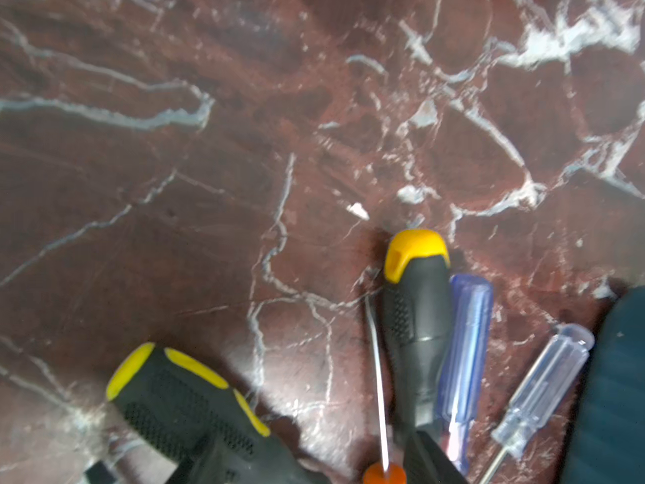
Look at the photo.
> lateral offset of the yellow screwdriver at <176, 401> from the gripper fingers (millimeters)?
38 millimetres left
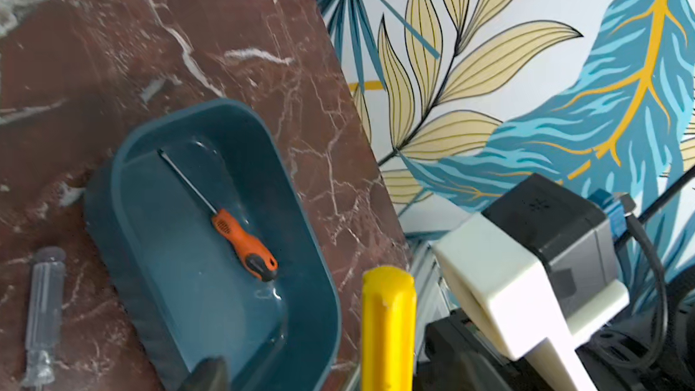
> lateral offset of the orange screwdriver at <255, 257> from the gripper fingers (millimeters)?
78 millimetres left
